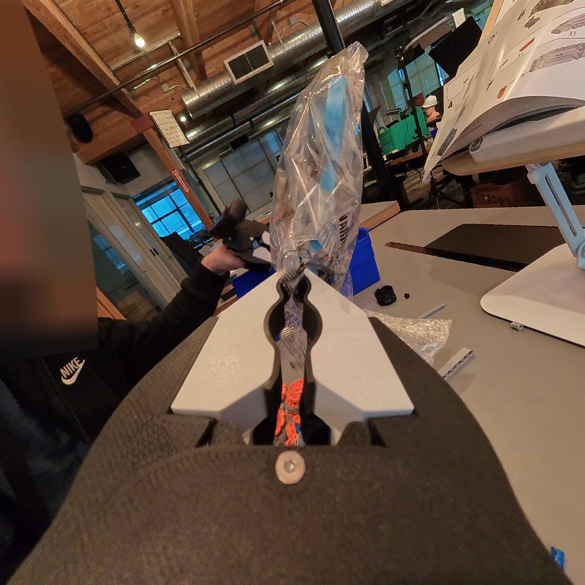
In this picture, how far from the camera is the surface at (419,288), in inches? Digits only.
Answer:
15.7
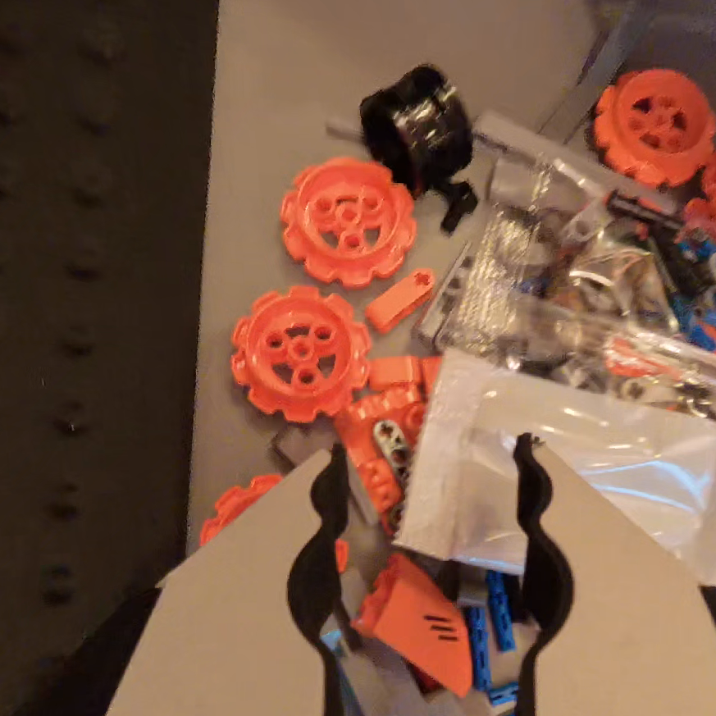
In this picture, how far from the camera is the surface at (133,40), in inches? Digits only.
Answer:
8.8
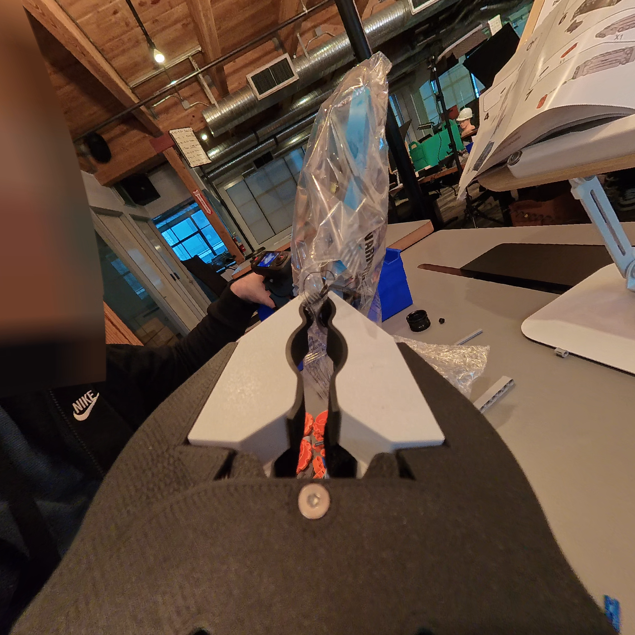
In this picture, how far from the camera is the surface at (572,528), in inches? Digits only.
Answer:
6.2
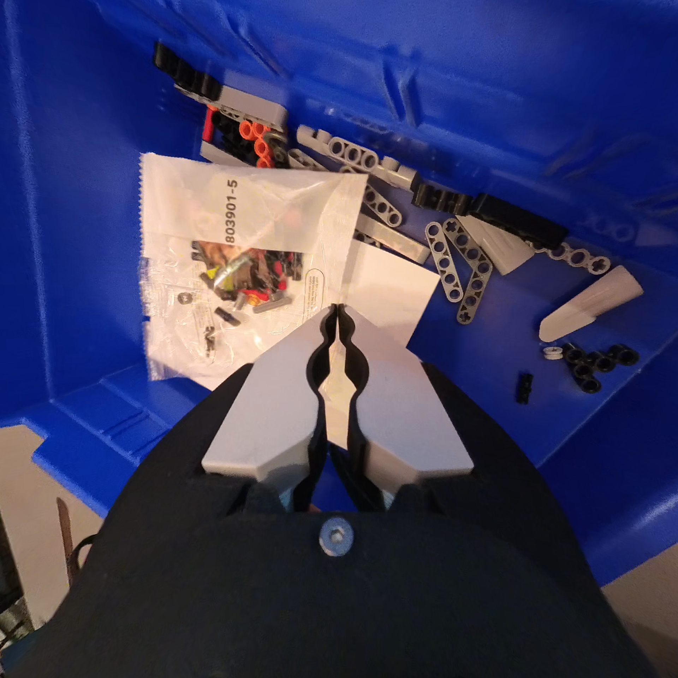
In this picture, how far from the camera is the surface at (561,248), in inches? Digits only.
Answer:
4.9
